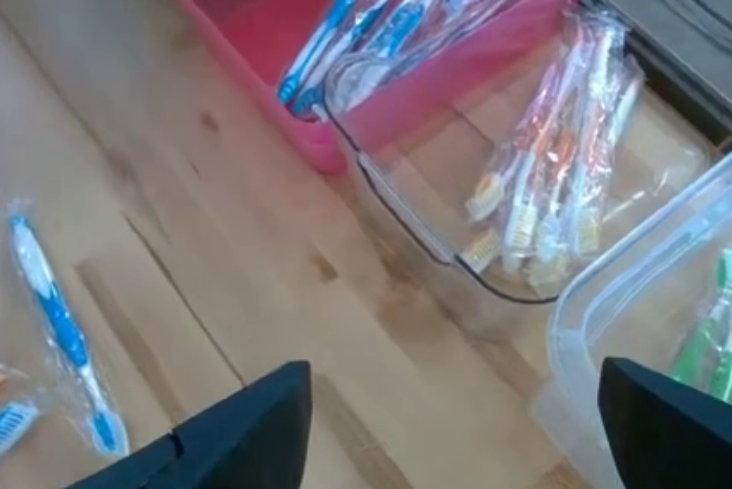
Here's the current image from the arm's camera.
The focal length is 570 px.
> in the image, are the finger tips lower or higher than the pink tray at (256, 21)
Lower.
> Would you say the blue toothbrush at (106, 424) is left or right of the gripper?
Left.
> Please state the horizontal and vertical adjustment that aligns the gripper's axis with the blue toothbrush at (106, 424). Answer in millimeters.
Left: 189 millimeters, down: 128 millimeters.
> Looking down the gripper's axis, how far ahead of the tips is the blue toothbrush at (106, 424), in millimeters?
178 millimeters.
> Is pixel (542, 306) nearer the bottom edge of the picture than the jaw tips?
No.
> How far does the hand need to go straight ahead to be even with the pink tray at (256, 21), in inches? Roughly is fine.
15 inches.
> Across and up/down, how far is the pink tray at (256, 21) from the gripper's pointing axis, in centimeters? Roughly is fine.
Left: 14 centimeters, up: 10 centimeters.
